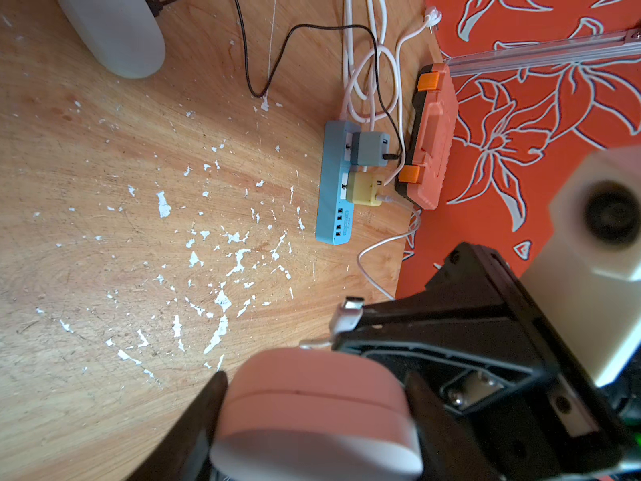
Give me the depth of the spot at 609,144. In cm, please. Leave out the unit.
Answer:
59.0
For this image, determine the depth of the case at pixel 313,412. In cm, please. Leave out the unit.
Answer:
6.7
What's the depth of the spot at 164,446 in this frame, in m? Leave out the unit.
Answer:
0.066
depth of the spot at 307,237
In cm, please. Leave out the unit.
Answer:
37.9
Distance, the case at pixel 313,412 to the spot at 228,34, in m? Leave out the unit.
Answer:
0.279
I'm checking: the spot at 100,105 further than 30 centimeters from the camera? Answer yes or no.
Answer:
no
